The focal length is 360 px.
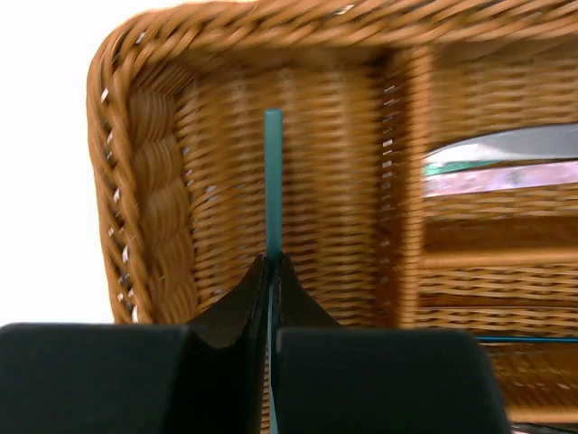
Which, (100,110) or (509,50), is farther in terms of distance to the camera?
(509,50)

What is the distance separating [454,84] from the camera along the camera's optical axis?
0.587 ft

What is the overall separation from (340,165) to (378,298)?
79 millimetres

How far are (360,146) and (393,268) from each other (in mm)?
65

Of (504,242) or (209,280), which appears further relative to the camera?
(209,280)

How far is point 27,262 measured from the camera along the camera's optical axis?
21.2 cm

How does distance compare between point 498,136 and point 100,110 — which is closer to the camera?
point 100,110

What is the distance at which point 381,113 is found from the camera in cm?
17.9

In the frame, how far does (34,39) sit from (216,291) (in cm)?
16.3

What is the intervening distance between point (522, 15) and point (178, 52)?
12.2 cm

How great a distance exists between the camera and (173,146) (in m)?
0.178

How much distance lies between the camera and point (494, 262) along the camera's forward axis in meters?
0.154

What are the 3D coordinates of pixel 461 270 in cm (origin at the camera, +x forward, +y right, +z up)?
(21.0, 10.3, -2.9)

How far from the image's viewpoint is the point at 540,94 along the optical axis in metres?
0.180

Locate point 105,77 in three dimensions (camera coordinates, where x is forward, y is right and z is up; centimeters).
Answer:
(12.6, -6.6, 5.2)

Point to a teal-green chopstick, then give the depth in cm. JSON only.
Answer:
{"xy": [273, 171], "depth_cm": 13.8}

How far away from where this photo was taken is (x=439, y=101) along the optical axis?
0.181 m

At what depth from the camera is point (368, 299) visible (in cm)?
21.3
